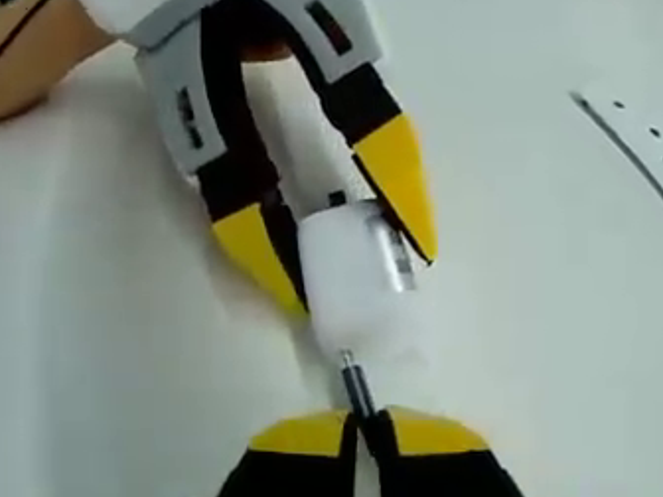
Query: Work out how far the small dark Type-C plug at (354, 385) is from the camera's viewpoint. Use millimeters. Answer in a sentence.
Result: That's 130 mm.
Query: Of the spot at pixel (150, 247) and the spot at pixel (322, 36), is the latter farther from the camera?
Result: no
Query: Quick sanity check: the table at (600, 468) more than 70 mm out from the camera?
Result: yes
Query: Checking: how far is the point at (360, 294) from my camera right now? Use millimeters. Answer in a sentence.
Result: It's 128 mm away.
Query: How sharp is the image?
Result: It is rather soft and blurry, with little fine detail.
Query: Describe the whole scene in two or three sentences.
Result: Two grippers with yellow-tipped black fingers work over a pale surface. The upper one holds a white, rounded block, while the one at the bottom edge holds a small, dark, rod-like piece with a metallic tip pointing at the block. Part of a white object with dark spots shows at the right edge.
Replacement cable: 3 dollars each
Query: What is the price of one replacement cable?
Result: 3 dollars
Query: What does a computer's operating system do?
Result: It manages the computer's hardware and lets other programs run on it.
